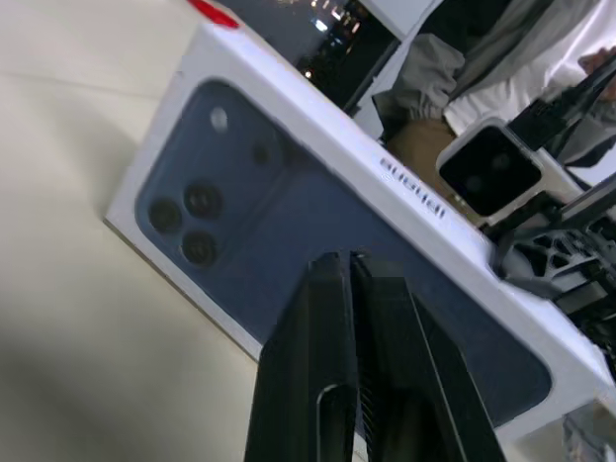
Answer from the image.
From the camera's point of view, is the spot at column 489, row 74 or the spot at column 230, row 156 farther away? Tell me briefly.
The spot at column 489, row 74 is more distant.
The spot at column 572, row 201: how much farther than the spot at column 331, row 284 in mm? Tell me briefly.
The spot at column 572, row 201 is 104 mm farther back.
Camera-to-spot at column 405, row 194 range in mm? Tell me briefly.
I'd estimate 141 mm.
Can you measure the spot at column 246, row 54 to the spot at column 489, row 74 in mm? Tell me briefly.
Somewhere around 939 mm.
